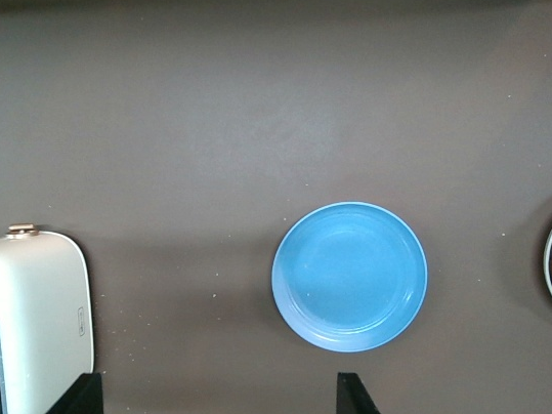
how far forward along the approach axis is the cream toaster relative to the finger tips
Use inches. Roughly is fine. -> 9
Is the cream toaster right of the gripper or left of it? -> left
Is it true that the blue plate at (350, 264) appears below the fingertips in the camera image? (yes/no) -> no
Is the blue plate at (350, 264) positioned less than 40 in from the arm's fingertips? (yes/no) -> yes
